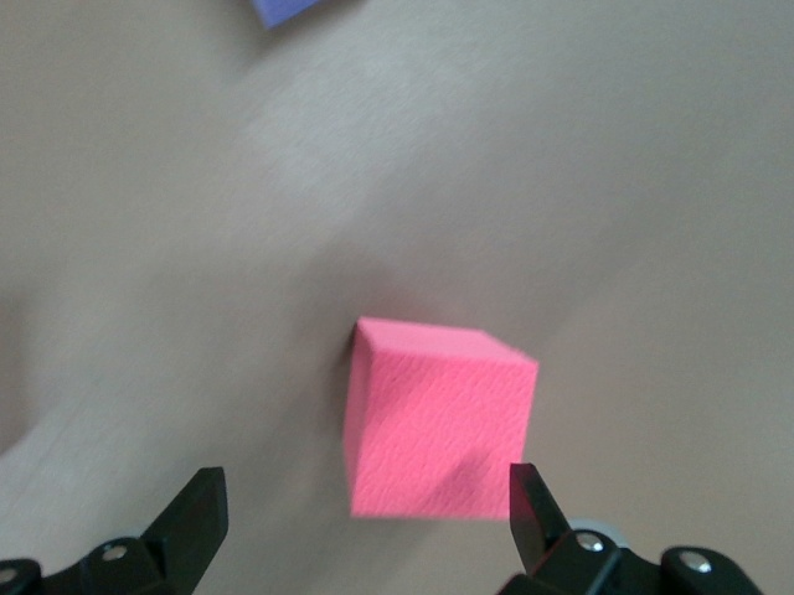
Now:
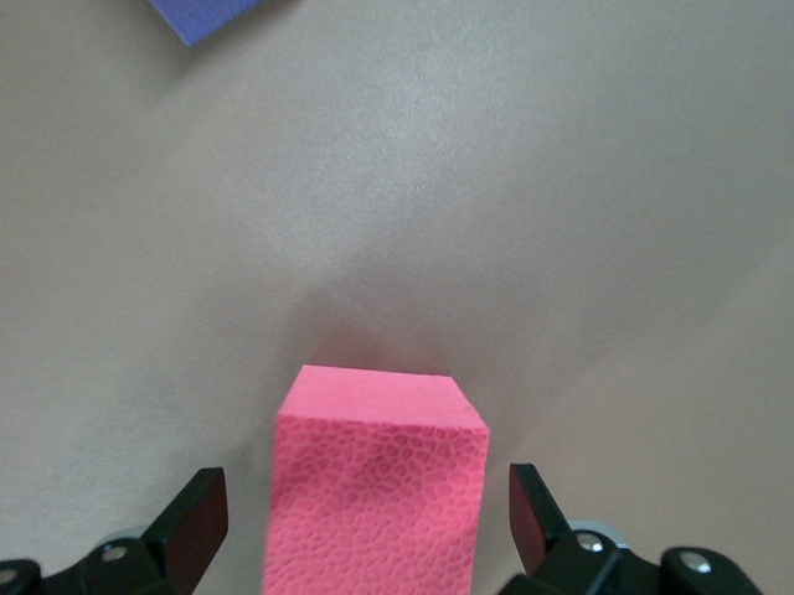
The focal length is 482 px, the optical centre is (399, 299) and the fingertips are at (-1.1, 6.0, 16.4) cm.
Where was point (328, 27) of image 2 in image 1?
[391, 22]
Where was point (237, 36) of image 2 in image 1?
[311, 23]
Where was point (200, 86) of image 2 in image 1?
[276, 65]
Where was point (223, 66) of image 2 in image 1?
[298, 49]
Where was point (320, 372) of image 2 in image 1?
[378, 323]
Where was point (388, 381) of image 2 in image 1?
[437, 331]
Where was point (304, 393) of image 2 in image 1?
[377, 336]
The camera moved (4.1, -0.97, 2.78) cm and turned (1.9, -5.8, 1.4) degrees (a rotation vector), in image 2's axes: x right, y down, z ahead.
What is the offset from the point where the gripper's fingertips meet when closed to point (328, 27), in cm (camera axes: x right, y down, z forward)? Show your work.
Same point in image 1: (391, 22)
Lens distortion: small
Without the rotation = (391, 22) rotated by (-1.9, 5.8, -1.4) degrees = (433, 42)
Parallax in x = 433 - 328 = 105 px
Pixels from centre = 433 - 399 = 34 px
Depth = (focal length × move right - pixels from centre × move ahead) / parallax = (482 × 4.1 - 34 × 2.78) / 105 = (1976.2 - 94.52) / 105 = 1881.68 / 105 = 17.9 cm
Right of the camera = (x - centre x) × depth / focal length = (328 - 399) × 17.9 / 482 = -2.6 cm
Down from the camera = (y - centre y) × depth / focal length = (27 - 299) × 17.9 / 482 = -10.1 cm
Offset = (right, down, depth) - fingertips = (-2.6, -10.1, 17.9) - (-1.1, 6.0, 16.4) = (-1.5, -16.1, 1.5) cm
Would the fingertips close on that exact spot? no
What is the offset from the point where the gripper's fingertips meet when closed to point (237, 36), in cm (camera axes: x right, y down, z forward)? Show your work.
Same point in image 1: (311, 23)
Lens distortion: small
Without the rotation = (311, 23) rotated by (-1.9, 5.8, -1.4) degrees = (356, 49)
Parallax in x = 356 - 237 = 119 px
Pixels from centre = 356 - 399 = -43 px
Depth = (focal length × move right - pixels from centre × move ahead) / parallax = (482 × 4.1 - (-43) × 2.78) / 119 = (1976.2 - (-119.54)) / 119 = 2095.74 / 119 = 17.6 cm
Right of the camera = (x - centre x) × depth / focal length = (237 - 399) × 17.6 / 482 = -5.9 cm
Down from the camera = (y - centre y) × depth / focal length = (36 - 299) × 17.6 / 482 = -9.6 cm
Offset = (right, down, depth) - fingertips = (-5.9, -9.6, 17.6) - (-1.1, 6.0, 16.4) = (-4.8, -15.6, 1.2) cm
Would the fingertips close on that exact spot? no
